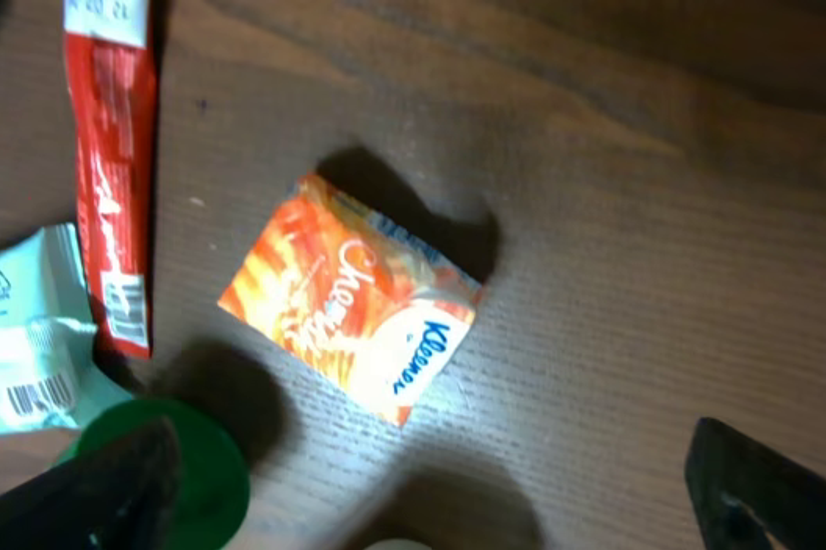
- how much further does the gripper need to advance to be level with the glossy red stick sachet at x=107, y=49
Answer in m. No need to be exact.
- 0.11 metres along the approach axis.
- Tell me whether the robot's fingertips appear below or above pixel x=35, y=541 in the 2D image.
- The robot's fingertips appear above pixel x=35, y=541 in the 2D image.
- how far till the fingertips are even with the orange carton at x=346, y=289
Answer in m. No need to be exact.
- About 0.07 metres.
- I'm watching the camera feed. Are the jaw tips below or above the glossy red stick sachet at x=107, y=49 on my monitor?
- In the image, the jaw tips are below the glossy red stick sachet at x=107, y=49.
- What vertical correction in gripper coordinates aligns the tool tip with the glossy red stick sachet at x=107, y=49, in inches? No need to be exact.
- Go 3 inches up.
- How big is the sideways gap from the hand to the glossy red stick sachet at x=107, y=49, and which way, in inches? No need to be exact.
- Close to 4 inches to the left.
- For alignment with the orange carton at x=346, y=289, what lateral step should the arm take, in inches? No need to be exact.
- I'd say 1 inch to the left.
